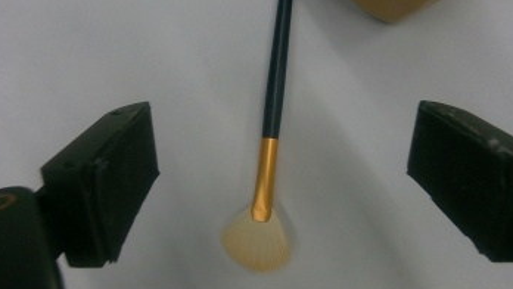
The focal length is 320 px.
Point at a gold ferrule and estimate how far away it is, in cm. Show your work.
Location: (264, 190)
Endpoints: (259, 219), (272, 139)
Size in pixels = √((272 - 259)² + (219 - 139)²) = 81 px
Real size ≈ 3.4 cm
Distance = focal length · real size / size in pixels = 320 · 3.4 / 81 = 13.4 cm
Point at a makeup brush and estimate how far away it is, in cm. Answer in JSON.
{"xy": [255, 242], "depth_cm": 13.4}
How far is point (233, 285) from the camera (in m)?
0.138
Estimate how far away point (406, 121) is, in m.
0.144
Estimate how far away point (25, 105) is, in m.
0.150
